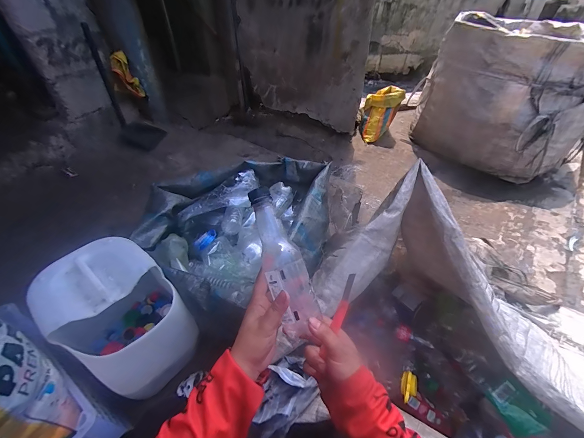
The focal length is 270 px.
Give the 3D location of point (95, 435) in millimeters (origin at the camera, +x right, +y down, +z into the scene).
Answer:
(-368, 405, 504)

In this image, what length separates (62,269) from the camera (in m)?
0.56

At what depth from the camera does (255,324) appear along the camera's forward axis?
0.33 m

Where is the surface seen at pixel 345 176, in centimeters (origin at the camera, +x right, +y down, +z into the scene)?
(39.7, -31.9, 202.1)

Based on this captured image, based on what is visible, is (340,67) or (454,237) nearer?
(454,237)

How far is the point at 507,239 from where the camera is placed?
1.56 m

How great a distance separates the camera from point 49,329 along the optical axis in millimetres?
476

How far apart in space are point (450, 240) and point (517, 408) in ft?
1.42

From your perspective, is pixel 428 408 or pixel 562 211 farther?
pixel 562 211

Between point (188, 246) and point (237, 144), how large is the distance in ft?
3.29

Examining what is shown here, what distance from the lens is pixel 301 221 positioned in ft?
2.47

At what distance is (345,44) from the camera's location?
1.83 metres

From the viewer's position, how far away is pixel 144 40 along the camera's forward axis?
1.55m

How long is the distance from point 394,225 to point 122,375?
0.67 meters

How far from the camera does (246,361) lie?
31.7cm

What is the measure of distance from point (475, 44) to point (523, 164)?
83.5cm

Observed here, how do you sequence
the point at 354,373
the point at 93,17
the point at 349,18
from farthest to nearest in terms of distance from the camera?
the point at 349,18
the point at 93,17
the point at 354,373

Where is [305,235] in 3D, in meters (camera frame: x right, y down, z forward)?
(0.039, 0.047, 0.756)

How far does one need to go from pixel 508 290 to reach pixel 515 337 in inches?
12.58

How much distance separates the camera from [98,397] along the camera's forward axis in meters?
0.62

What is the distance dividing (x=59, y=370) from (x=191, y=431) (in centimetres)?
40.2

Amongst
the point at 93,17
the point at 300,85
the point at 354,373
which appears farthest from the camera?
the point at 300,85

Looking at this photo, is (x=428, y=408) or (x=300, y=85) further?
(x=300, y=85)
